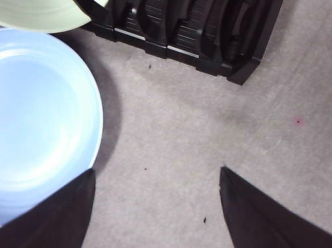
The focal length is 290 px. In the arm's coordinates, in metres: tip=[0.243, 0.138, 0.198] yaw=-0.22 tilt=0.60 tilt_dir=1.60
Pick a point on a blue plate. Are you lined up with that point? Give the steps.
Blue plate: pixel (15, 121)
Going straight down, the gripper lands at: (184, 172)
Offset right in the picture: about -0.176 m
Offset up in the picture: about 0.051 m
Picture right, in the arm's axes = (cos(yaw), sin(yaw)) = (cos(-0.22), sin(-0.22)) = (0.976, -0.218)
Picture up, in the arm's axes = (-sin(yaw), cos(yaw)) = (0.218, 0.976)
Move = offset right * picture right + offset up * picture up = -0.176 * (0.976, -0.218) + 0.051 * (0.218, 0.976) = (-0.161, 0.088) m
New position = tip + move = (0.243, 0.138) + (-0.161, 0.088) = (0.082, 0.226) m
Distance to move = sqrt((-0.161)^2 + 0.088^2) = 0.183 m
Lined up (within 0.02 m)? 0.183 >= 0.02, so no
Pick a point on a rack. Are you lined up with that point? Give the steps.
Rack: pixel (190, 11)
Going straight down, the gripper lands at: (184, 172)
Offset right in the picture: about 0.007 m
Offset up in the picture: about 0.165 m
Picture right, in the arm's axes = (cos(yaw), sin(yaw)) = (cos(-0.22), sin(-0.22)) = (0.976, -0.218)
Picture up, in the arm's axes = (-sin(yaw), cos(yaw)) = (0.218, 0.976)
Move = offset right * picture right + offset up * picture up = 0.007 * (0.976, -0.218) + 0.165 * (0.218, 0.976) = (0.043, 0.160) m
New position = tip + move = (0.243, 0.138) + (0.043, 0.160) = (0.286, 0.298) m
Distance to move = sqrt(0.043^2 + 0.160^2) = 0.166 m
Lined up (within 0.02 m)? 0.166 >= 0.02, so no
